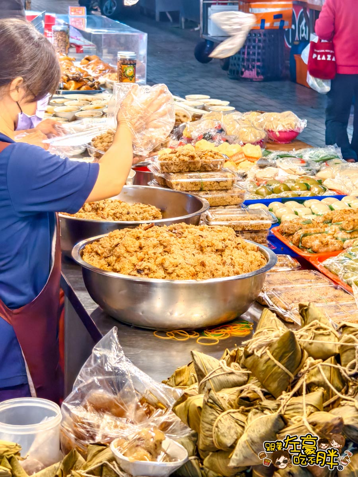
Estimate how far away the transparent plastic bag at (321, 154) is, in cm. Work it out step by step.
Opposite edges: (297, 156), (341, 152)
Physical size ≈ 33.4 cm
Size in the image = √((341 − 297)² + (156 − 152)²) = 44 px
Focal length ≈ 570 px
Depth = focal length × physical size ÷ size in the image = 570 × 33.4 ÷ 44 = 432.7 cm
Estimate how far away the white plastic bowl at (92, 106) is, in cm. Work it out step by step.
Opposite edges: (81, 107), (107, 105)
Physical size ≈ 23.4 cm
Size in the image = √((107 − 81)² + (107 − 105)²) = 26 px
Depth = focal length × physical size ÷ size in the image = 570 × 23.4 ÷ 26 = 513.0 cm
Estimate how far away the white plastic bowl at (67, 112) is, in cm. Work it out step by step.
Opposite edges: (54, 108), (79, 110)
Physical size ≈ 21.8 cm
Size in the image = √((79 − 54)² + (110 − 108)²) = 25 px
Depth = focal length × physical size ÷ size in the image = 570 × 21.8 ÷ 25 = 497.0 cm
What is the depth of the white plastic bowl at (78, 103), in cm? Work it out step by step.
Opposite edges: (64, 102), (89, 104)
Physical size ≈ 23.5 cm
Size in the image = √((89 − 64)² + (104 − 102)²) = 25 px
Depth = focal length × physical size ÷ size in the image = 570 × 23.5 ÷ 25 = 535.8 cm
